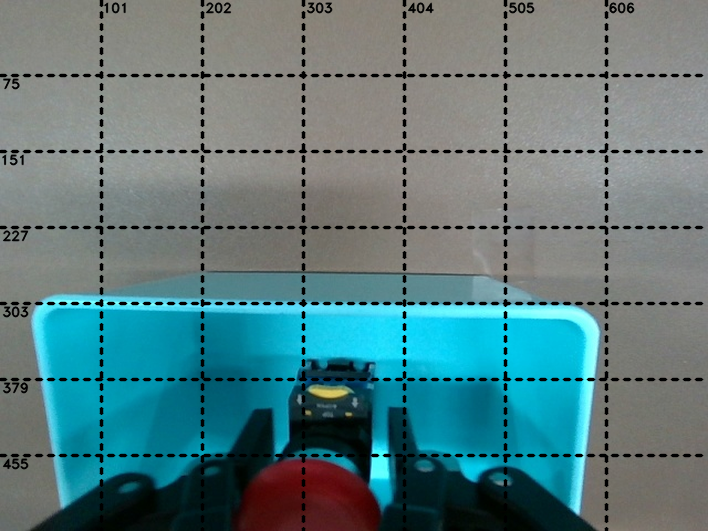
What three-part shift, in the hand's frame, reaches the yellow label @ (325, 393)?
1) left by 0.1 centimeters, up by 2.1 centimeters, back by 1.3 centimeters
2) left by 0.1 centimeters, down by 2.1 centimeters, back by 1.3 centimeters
1
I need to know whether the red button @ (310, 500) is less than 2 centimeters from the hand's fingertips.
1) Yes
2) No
2
